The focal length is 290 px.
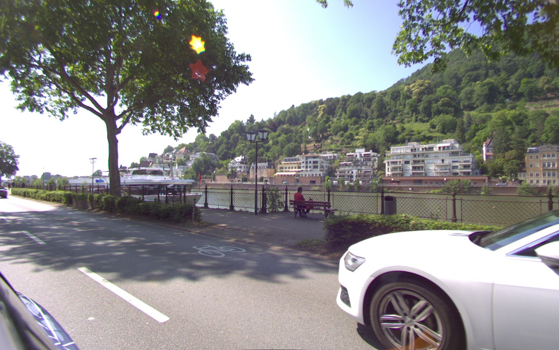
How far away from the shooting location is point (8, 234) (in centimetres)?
841

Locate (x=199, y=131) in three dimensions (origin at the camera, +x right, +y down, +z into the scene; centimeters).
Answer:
(-628, -346, 2415)

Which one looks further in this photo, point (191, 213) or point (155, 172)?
point (155, 172)

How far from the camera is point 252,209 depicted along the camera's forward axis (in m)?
14.0

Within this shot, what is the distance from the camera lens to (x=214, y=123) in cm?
2189

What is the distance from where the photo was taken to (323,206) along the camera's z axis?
37.3ft

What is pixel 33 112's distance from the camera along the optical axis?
77.7ft

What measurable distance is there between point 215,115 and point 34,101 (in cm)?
1542

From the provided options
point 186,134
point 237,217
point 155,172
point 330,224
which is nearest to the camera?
point 330,224

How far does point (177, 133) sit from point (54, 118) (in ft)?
33.2

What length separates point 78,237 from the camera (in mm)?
8155

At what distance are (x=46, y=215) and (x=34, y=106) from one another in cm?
1460

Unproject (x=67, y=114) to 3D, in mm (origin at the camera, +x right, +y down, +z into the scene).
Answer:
(-18754, -5240, 26210)

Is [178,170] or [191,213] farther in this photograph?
[178,170]

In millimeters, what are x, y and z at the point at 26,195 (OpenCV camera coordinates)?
(-26581, 2245, 31001)

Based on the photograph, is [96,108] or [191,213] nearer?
[191,213]

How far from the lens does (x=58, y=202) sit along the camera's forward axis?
2233 centimetres

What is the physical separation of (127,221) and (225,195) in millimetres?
4853

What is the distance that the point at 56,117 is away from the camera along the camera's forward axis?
82.3 feet

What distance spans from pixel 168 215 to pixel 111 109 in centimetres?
1207

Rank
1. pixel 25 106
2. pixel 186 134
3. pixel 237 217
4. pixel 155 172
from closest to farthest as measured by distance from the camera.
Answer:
pixel 237 217 < pixel 25 106 < pixel 186 134 < pixel 155 172

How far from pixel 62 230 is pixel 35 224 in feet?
8.50

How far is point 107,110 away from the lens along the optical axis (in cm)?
1918
